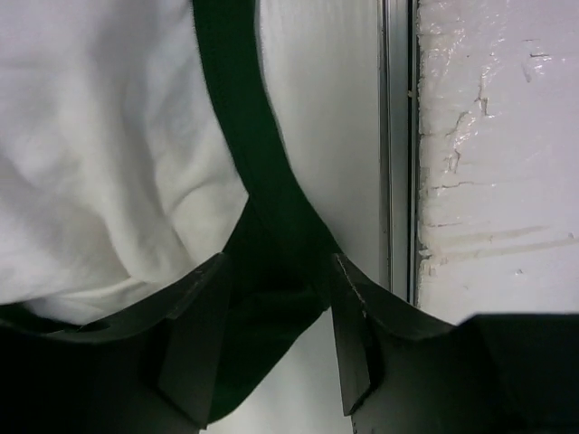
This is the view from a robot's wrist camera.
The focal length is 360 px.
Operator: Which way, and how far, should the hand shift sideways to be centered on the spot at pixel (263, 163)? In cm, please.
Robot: left 0.7
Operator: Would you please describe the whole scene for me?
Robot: A white cloth item with a dark green band lies on a smooth, pale surface, with two black gripper fingers reaching in from the bottom of the view. To the right, a metallic strip runs along the edge of the surface, and beyond it is a whitish area with scuffs and cracks.
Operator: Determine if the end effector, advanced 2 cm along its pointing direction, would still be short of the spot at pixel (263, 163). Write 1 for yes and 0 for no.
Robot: 1
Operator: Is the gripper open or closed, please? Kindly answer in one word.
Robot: Open
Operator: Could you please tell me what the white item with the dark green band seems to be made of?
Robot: Soft fabric or cloth
